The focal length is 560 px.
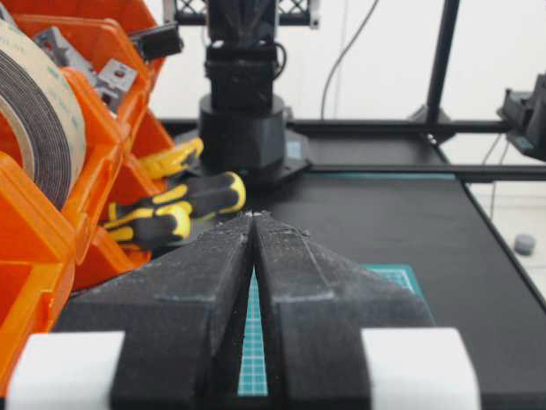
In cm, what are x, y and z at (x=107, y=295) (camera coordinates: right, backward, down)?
(-2.5, -8.5, 1.4)

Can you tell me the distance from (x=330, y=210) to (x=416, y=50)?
137.7cm

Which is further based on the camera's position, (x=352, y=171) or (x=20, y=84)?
(x=352, y=171)

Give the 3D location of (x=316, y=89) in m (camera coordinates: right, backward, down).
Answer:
(0.153, -1.986, -0.406)

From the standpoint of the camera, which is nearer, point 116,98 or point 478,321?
point 116,98

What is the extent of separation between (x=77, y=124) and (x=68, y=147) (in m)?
0.015

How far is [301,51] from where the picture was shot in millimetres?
1912

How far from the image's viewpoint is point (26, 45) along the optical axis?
0.754 feet

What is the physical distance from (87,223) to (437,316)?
0.427 metres

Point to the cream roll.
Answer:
[31, 116]

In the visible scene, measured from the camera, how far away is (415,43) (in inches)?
76.08

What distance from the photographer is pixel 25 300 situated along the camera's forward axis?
0.191 meters

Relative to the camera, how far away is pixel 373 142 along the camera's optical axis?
93.9cm

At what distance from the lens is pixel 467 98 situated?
77.71 inches

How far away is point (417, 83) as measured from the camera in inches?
78.81

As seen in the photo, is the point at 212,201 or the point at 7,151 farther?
the point at 212,201

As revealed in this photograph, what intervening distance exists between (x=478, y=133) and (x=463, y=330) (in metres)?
0.525

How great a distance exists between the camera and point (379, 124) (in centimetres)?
97.0
